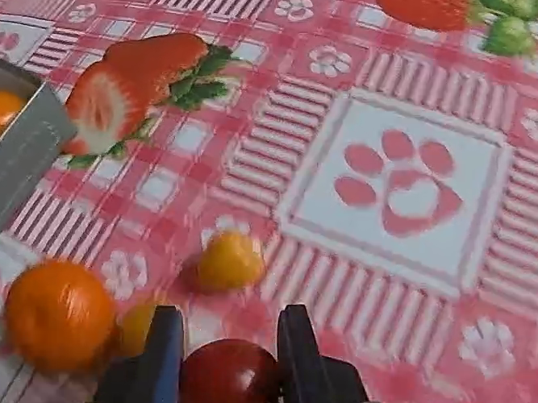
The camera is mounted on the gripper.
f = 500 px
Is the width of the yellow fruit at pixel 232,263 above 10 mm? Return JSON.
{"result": true}
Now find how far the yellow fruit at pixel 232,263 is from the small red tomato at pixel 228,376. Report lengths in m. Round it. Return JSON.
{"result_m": 0.05}
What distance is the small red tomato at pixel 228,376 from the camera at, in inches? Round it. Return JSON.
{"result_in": 4}
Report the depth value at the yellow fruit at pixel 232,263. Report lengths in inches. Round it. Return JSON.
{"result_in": 6}
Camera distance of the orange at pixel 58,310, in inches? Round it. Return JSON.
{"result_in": 6}
